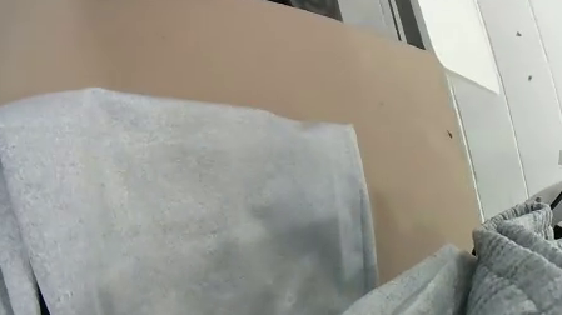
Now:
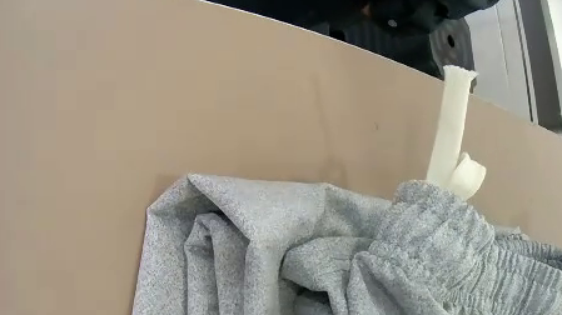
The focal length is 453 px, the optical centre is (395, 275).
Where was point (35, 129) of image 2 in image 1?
out of view
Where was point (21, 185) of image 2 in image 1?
out of view
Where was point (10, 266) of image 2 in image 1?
out of view
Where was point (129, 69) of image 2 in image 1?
out of view
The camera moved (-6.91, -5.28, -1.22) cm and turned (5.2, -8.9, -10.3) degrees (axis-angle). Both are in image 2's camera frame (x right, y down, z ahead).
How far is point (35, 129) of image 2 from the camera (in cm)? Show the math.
Same point in image 1: out of view, so can't triangulate
Estimated depth ~ 10.5 cm
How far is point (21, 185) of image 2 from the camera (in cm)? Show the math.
Same point in image 1: out of view, so can't triangulate
Estimated depth ~ 10.3 cm
